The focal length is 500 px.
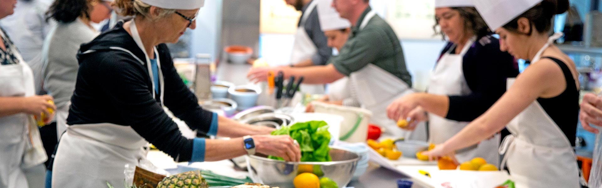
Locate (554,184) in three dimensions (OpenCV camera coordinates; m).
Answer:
(0.93, 0.33, 1.82)

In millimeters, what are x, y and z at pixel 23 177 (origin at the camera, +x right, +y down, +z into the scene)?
(-1284, 386, 2309)

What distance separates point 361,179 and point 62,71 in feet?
6.58

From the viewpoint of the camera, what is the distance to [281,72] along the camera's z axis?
3020mm

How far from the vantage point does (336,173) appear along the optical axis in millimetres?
1608

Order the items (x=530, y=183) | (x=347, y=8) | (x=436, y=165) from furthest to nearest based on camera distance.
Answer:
(x=347, y=8), (x=436, y=165), (x=530, y=183)

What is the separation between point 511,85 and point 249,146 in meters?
1.03

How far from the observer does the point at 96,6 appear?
3.20 m

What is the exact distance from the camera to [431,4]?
6.89 meters

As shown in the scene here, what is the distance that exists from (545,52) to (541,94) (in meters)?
0.16

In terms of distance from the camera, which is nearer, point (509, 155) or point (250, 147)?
point (250, 147)

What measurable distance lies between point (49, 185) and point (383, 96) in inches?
81.4

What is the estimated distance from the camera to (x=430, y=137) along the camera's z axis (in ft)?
9.16

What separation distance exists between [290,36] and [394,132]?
4020 millimetres

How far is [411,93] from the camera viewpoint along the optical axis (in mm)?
2414

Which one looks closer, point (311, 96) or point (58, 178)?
point (58, 178)

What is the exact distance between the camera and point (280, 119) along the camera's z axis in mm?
2170

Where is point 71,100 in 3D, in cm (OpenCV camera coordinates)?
(-75, 2, 162)

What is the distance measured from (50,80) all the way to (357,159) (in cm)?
219

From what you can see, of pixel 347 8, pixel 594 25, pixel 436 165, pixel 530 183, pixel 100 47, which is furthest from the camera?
pixel 594 25

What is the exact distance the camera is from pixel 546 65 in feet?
5.72

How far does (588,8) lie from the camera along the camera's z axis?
5.42 m
